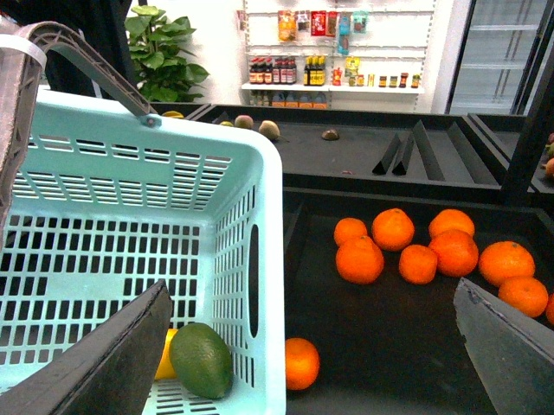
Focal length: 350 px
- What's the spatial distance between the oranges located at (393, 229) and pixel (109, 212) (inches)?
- 23.1 in.
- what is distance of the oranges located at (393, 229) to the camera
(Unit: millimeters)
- 781 mm.
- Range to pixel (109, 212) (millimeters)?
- 446 mm.
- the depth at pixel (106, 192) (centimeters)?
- 40.1 cm.
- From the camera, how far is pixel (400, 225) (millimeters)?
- 781 mm.
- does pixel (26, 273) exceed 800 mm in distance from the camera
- Nope.
